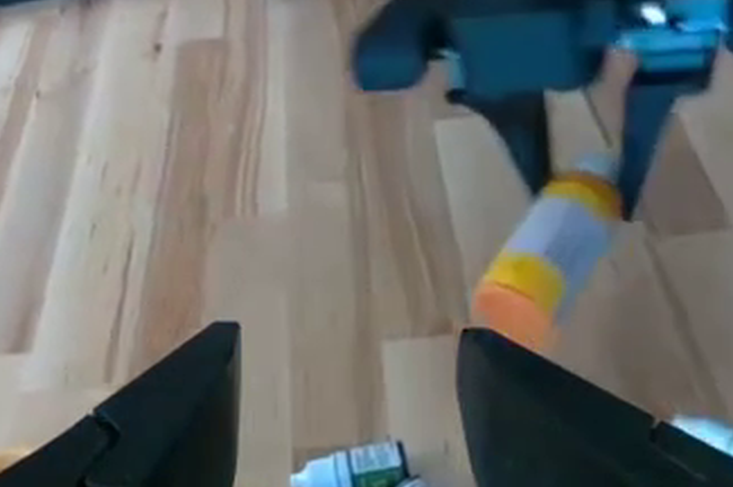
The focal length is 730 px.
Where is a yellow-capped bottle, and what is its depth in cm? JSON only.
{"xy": [533, 282], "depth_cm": 27.5}
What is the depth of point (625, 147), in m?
0.298
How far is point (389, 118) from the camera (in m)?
0.441
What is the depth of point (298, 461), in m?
0.317
